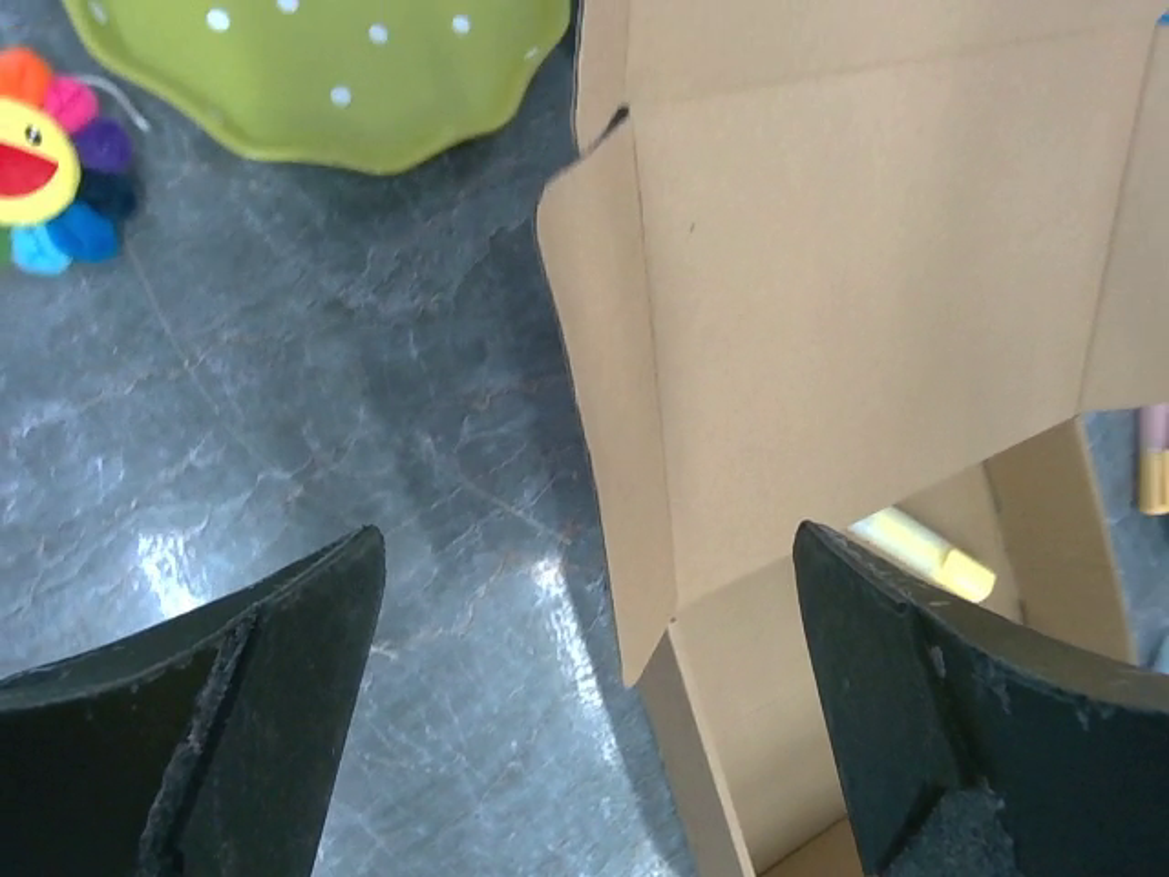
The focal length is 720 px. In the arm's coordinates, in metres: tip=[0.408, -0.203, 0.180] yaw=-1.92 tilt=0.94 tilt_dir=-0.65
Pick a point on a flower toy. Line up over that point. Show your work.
Flower toy: at (46, 158)
Where the gripper would land: (443, 486)
Error right in the image ≈ -0.133 m
Error up in the image ≈ 0.112 m
Image right, in the arm's axes = (cos(yaw), sin(yaw)) = (cos(-1.92), sin(-1.92)) = (-0.342, -0.940)
Image up, in the arm's axes = (-sin(yaw), cos(yaw)) = (0.940, -0.342)
Move = error right · image right + error up · image up = -0.133 · (-0.342, -0.940) + 0.112 · (0.940, -0.342) = (0.151, 0.087) m
Target = tip + move = (0.408, -0.203) + (0.151, 0.087) = (0.559, -0.116) m
Length of the move = √(0.151² + 0.087²) = 0.174 m
Lined up already (within 0.02 m)? 0.174 ≥ 0.02, so no
